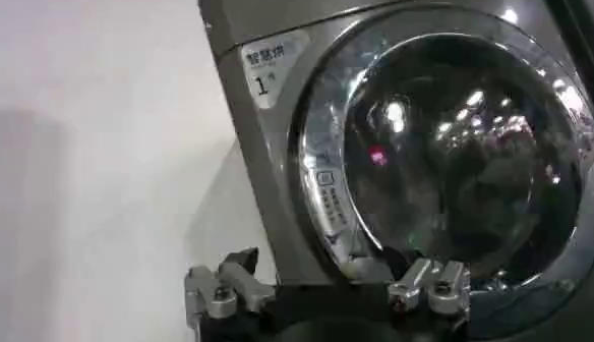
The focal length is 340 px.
### So how far away from us is the door at <461, 179> in this picture?
about 618 mm

### How far does the camera sit from the point at <516, 93>?
about 618 mm

### Estimate the camera's range to the point at <48, 251>.
about 1086 mm

### What's the depth of the point at <500, 294> in this frame?
about 551 mm

### Report the depth difference of the point at <79, 312> with respect to the point at <492, 182>.
about 436 mm

### How far away does the point at <306, 221> sit from the point where this was shot?
about 551 mm

### Please report the distance between the lens and the point at <387, 239>.
about 571 mm

### How distant is the point at <516, 93> from the door at <461, 179>?
about 194 mm

